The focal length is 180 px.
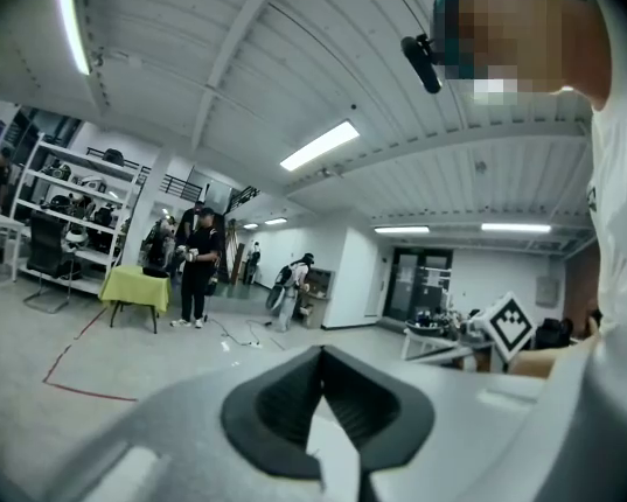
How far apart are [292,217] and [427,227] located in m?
4.028

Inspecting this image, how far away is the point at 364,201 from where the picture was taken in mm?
3970

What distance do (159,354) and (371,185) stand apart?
4.155 m

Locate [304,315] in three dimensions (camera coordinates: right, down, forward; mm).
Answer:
(-214, 1489, 3864)

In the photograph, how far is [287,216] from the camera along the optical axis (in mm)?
5787

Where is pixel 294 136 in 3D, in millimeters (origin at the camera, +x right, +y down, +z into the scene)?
(-284, -1776, 2454)

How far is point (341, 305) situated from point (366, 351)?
1424mm

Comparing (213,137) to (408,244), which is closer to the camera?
(213,137)

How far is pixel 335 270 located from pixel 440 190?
2.791 metres

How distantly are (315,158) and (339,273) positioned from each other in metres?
2.556

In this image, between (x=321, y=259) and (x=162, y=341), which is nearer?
(x=162, y=341)

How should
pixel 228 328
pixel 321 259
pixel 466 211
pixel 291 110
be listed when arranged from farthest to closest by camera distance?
pixel 321 259
pixel 466 211
pixel 228 328
pixel 291 110

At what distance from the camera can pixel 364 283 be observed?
15.761 ft

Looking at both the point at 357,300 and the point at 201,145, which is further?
the point at 357,300

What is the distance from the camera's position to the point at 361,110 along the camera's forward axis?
1771 millimetres

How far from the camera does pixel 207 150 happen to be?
2.982m

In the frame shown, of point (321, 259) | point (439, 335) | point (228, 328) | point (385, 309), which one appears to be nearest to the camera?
point (439, 335)

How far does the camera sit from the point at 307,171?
3.329m

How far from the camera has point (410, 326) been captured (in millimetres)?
1679

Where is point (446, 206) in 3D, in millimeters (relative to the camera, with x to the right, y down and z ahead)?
(2792, -979, 3157)

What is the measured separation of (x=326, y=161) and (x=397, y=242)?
3.772 meters

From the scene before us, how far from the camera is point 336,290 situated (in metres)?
4.099

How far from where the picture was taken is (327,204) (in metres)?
4.590
